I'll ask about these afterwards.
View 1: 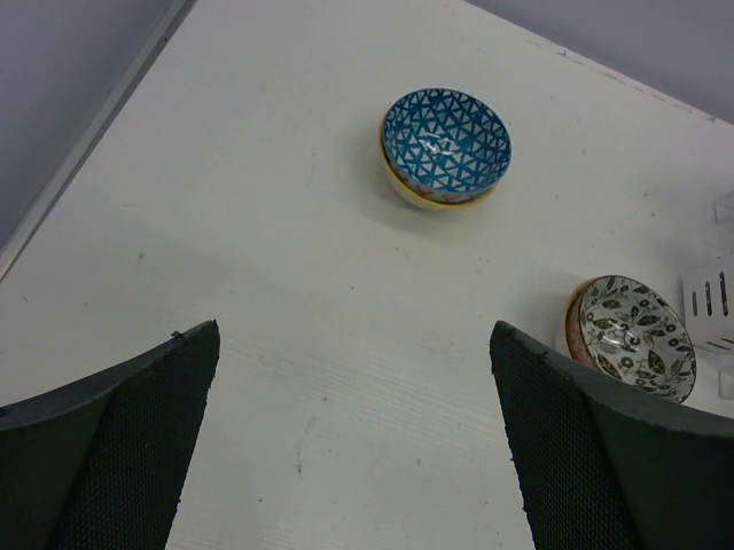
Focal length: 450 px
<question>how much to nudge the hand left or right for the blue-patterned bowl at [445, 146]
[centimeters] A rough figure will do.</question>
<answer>right: 8 centimetres</answer>
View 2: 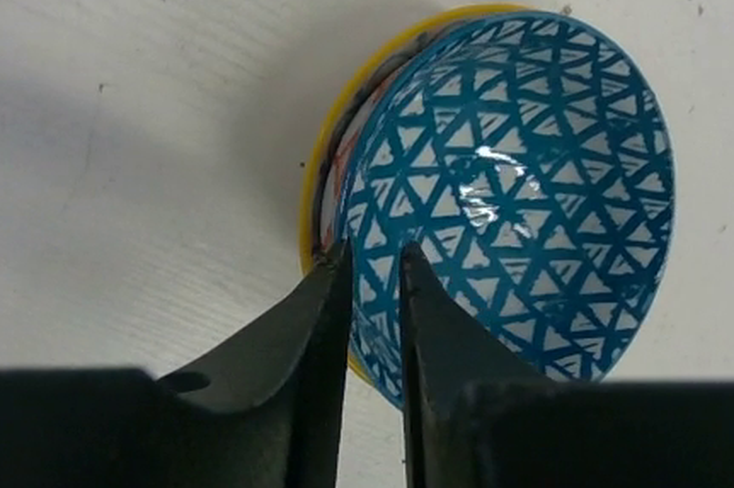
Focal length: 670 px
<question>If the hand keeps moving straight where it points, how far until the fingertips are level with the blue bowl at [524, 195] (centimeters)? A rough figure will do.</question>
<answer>approximately 6 centimetres</answer>
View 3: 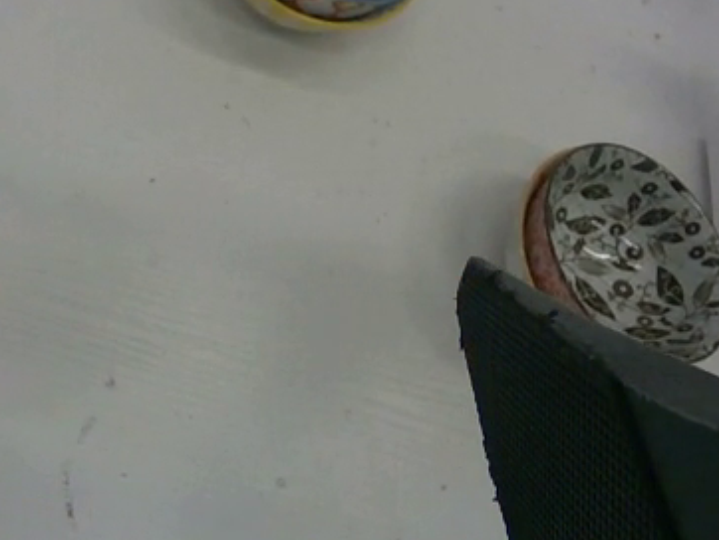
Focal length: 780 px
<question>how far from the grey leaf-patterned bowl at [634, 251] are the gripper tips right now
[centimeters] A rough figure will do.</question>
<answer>approximately 36 centimetres</answer>
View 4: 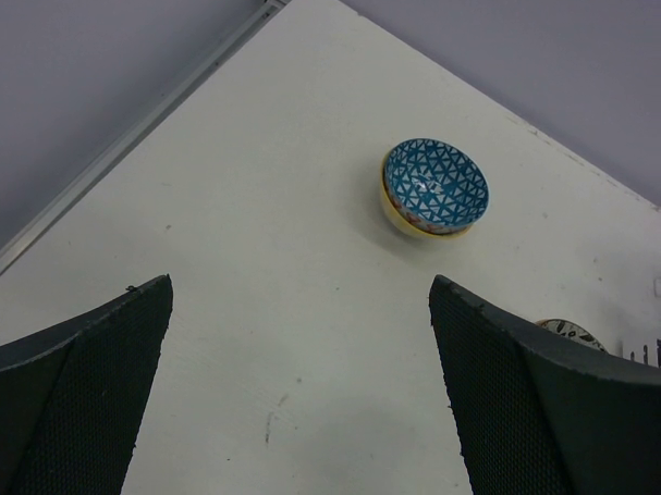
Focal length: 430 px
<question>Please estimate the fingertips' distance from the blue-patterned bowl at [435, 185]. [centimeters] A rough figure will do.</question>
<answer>approximately 39 centimetres</answer>
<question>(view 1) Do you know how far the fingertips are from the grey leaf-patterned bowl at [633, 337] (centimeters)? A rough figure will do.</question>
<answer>approximately 38 centimetres</answer>
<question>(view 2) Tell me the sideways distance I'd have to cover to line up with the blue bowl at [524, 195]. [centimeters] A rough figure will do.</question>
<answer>right: 5 centimetres</answer>
